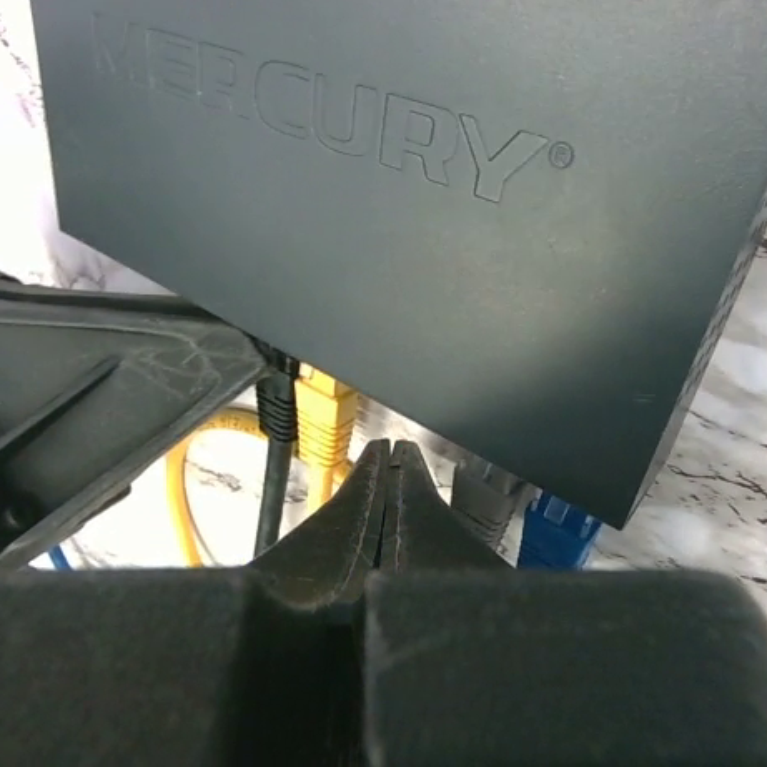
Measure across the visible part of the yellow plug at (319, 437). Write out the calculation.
Real size: about 1.2 cm
Opposite edges: (300, 437), (350, 437)
Size in the image = 350 - 300 = 50 px
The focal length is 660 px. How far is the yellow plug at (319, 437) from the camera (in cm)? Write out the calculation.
Distance from the camera = focal length * real size / size in the image = 660 * 1.2 / 50 = 15.8 cm
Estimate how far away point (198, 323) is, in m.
0.151
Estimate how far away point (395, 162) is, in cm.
10.2
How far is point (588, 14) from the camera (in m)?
0.078
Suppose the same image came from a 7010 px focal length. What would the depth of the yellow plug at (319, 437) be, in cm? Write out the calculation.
Distance from the camera = focal length * real size / size in the image = 7010 * 1.2 / 50 = 168.2 cm
